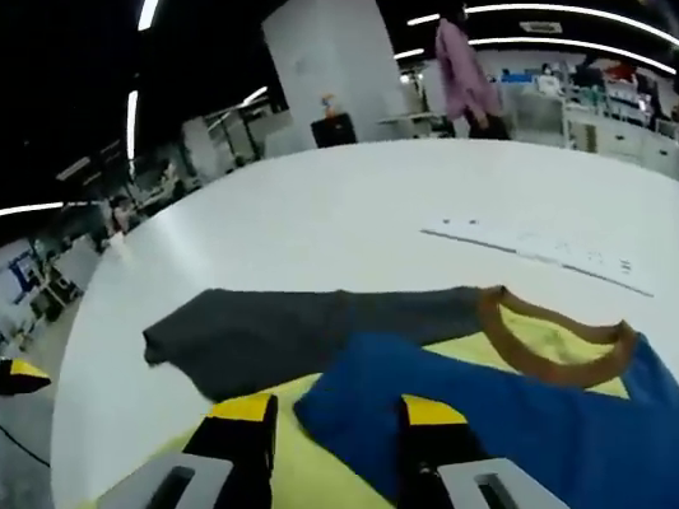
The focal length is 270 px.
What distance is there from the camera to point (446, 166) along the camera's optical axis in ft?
1.692

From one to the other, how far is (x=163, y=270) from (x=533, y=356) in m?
0.577

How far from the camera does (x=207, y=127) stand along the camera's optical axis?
4474 millimetres

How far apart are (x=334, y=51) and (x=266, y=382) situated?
9.677 ft

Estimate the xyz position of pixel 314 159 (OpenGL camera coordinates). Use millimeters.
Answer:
(-96, 369, -1000)

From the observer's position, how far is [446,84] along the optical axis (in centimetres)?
126.9

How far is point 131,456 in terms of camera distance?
0.125 m

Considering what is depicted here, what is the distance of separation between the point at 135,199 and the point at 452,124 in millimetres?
5072

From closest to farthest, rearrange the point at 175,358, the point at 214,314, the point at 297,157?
the point at 175,358 < the point at 214,314 < the point at 297,157

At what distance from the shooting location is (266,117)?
4.409 meters

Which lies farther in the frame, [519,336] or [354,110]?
[354,110]

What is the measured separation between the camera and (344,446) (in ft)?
0.396

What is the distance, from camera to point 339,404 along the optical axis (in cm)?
14.6

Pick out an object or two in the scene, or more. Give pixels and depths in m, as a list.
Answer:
- brown neckband [558,341]: 0.130 m

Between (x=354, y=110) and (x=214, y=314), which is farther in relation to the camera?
(x=354, y=110)

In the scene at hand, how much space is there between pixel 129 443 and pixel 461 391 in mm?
267

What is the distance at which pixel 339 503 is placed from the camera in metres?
0.093

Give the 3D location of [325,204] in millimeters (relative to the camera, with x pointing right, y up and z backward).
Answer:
(-25, 91, -484)
